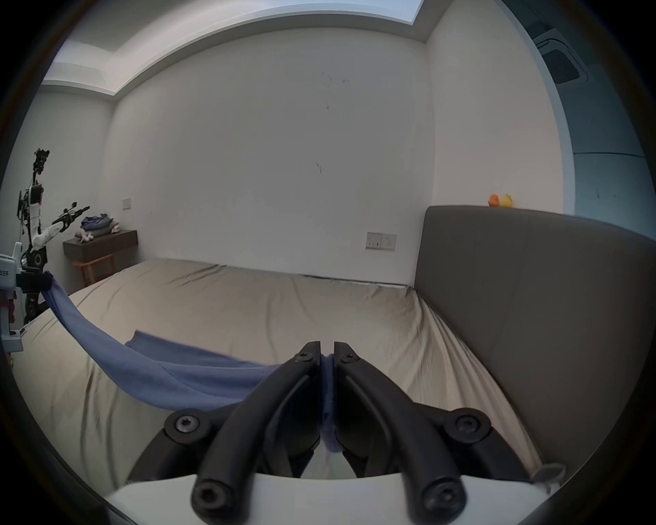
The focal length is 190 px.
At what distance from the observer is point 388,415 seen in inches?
1.89

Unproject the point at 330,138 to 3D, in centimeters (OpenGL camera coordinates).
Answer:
(1.4, 70.0, -95.1)

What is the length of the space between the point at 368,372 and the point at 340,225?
104.5cm

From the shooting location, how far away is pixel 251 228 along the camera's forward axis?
3.637 feet

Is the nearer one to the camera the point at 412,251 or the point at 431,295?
the point at 431,295

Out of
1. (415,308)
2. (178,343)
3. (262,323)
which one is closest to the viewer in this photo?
(178,343)

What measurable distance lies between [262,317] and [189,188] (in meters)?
1.058

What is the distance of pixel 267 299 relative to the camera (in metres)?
0.828

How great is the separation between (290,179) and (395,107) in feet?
2.574

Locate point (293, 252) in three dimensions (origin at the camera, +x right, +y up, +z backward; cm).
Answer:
(-20.5, 6.0, -113.9)

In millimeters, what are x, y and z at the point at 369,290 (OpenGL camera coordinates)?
(225, -147, -1029)

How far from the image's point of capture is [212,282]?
0.915 m

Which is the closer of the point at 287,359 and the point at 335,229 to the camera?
the point at 287,359

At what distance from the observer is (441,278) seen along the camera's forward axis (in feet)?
2.566

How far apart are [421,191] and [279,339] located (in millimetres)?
1052

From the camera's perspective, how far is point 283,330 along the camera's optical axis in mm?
625

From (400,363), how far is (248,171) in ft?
3.947

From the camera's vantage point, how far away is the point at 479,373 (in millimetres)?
408

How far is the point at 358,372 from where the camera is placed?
7.5 cm

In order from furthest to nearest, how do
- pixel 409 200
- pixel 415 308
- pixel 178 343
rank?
pixel 409 200 > pixel 415 308 > pixel 178 343

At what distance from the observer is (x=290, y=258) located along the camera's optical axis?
1149mm

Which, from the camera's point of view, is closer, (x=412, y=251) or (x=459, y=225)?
(x=459, y=225)

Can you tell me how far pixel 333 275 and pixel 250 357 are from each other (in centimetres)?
75.6
